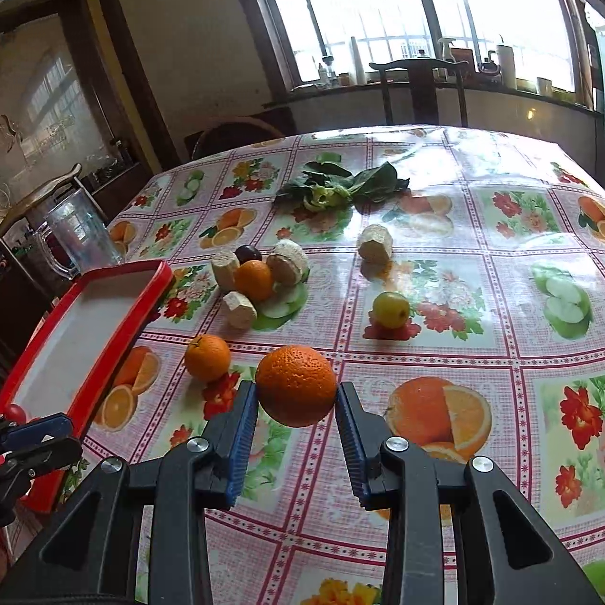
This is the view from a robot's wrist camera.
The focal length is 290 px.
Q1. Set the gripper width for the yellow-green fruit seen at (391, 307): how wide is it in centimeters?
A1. approx. 2.6 centimetres

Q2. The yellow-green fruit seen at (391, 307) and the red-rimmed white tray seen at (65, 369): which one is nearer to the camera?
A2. the yellow-green fruit

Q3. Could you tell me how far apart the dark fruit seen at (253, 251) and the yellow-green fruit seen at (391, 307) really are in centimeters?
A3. approx. 14.8 centimetres

